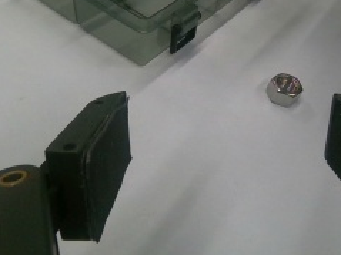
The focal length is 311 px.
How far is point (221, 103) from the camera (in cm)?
20.8
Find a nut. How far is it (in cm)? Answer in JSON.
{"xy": [284, 88], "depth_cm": 20.8}
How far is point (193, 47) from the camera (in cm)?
23.9
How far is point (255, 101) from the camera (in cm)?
21.4
